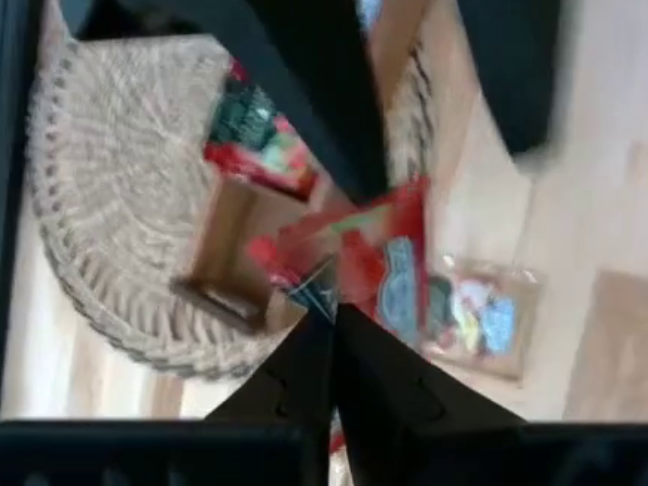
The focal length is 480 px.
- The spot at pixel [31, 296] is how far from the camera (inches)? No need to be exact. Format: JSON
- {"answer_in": 18}
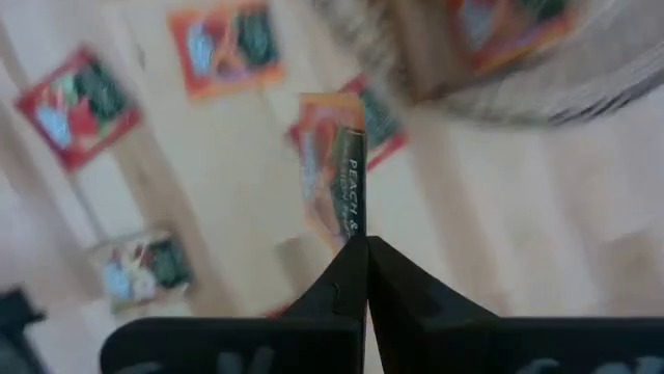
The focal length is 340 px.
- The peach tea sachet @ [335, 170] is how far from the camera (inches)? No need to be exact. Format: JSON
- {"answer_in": 5}
